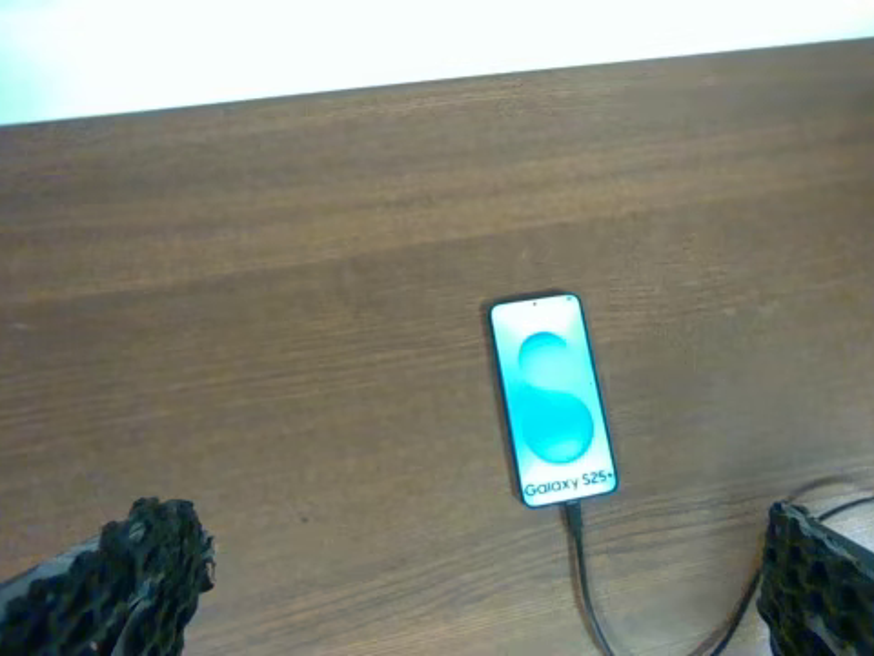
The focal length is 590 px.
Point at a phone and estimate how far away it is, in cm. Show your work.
Position in the image: (556, 418)
Endpoints: (531, 298), (571, 498)
Span in the image = √((571 - 531)² + (498 - 298)²) = 204 px
Actual span ≈ 15.7 cm
Distance from the camera = focal length · actual span / span in the image = 590 · 15.7 / 204 = 45.4 cm
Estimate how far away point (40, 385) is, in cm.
41.7
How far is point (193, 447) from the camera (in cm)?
42.2
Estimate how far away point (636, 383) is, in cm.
47.9
